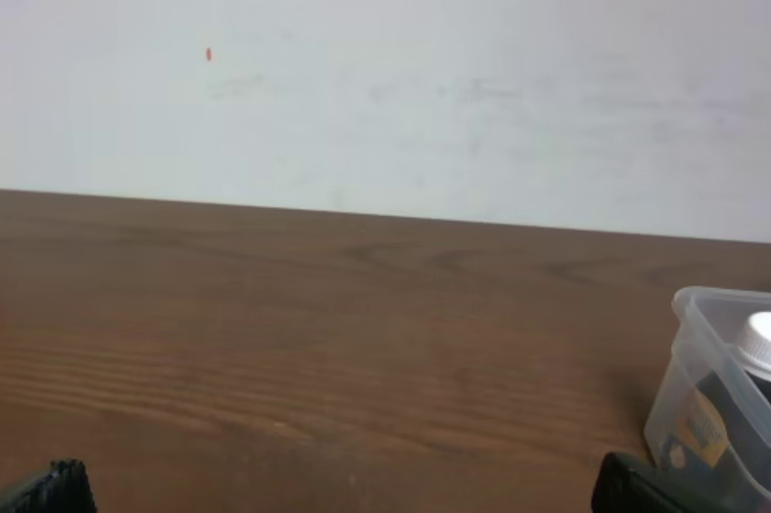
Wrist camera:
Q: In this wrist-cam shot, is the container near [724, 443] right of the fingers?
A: yes
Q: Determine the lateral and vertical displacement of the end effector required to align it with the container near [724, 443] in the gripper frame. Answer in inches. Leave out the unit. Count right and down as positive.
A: [7.3, 3.9]
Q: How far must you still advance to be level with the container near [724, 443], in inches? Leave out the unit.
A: 4.8
